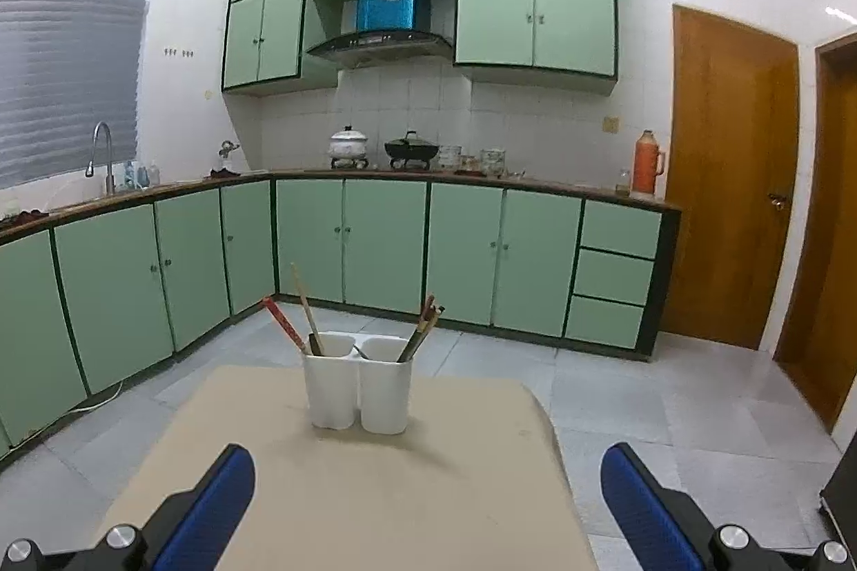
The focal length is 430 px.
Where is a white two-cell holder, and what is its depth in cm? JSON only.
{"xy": [382, 380], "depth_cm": 55.2}
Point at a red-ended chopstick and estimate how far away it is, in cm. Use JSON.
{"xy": [286, 324], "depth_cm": 51.1}
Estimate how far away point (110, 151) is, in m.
1.49
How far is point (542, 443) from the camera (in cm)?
58.2
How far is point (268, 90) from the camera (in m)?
2.35
